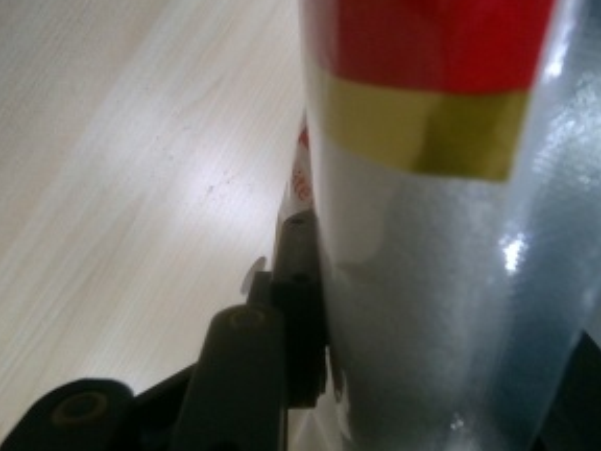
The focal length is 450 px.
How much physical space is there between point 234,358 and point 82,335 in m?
0.254

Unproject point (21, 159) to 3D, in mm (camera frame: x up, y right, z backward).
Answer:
(26, -110, -184)

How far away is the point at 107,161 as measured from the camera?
0.745 ft

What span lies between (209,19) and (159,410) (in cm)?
22.4

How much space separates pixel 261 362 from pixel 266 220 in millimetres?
414

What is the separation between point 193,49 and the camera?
0.242 metres

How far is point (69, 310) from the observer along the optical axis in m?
0.259

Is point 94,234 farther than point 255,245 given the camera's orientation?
No

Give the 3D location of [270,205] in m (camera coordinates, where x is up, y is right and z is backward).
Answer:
(0.020, -0.030, -0.468)

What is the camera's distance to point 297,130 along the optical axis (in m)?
0.426

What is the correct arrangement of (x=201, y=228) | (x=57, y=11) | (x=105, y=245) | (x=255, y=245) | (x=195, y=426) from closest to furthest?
(x=195, y=426) → (x=57, y=11) → (x=105, y=245) → (x=201, y=228) → (x=255, y=245)

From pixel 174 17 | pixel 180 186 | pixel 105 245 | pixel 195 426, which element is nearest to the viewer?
pixel 195 426

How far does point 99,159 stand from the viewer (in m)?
0.221

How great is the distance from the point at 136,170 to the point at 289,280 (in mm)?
192

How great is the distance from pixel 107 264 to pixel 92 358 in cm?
8.0

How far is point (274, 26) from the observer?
30.3cm

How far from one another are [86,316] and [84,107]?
13.6 centimetres

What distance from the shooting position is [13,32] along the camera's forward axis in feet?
0.512

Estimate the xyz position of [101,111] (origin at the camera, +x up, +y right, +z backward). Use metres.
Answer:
(0.051, -0.090, -0.208)

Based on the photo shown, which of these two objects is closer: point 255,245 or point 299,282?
point 299,282

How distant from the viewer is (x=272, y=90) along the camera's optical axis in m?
0.346

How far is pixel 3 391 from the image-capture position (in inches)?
9.59

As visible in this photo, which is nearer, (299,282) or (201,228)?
(299,282)
